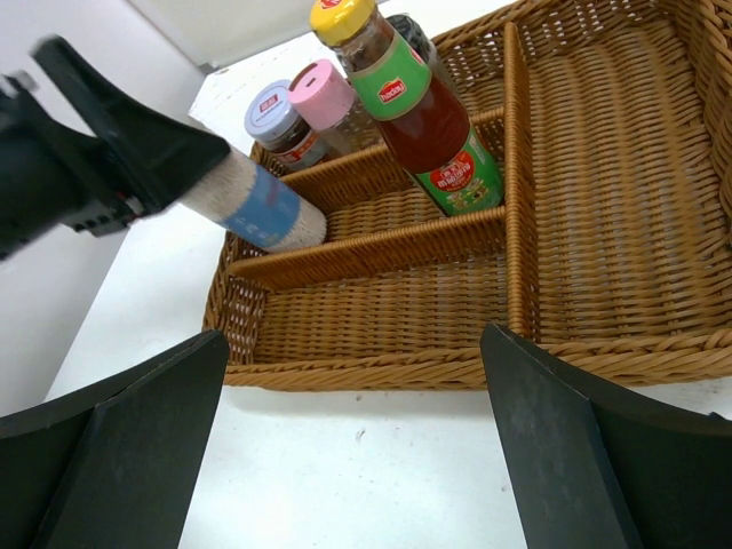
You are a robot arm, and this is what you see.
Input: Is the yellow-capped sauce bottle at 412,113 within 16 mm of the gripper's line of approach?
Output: no
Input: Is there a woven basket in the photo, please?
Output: Yes, there is a woven basket in the photo.
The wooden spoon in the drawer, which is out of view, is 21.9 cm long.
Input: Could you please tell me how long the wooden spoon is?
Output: It is 21.9 cm long.
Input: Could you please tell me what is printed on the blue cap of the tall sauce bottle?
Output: The tall sauce bottle's cap is actually yellow, not blue.
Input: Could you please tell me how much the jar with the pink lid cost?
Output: Sorry, the photo can't show that.
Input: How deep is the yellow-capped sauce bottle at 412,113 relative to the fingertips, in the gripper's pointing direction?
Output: 149 mm or so.
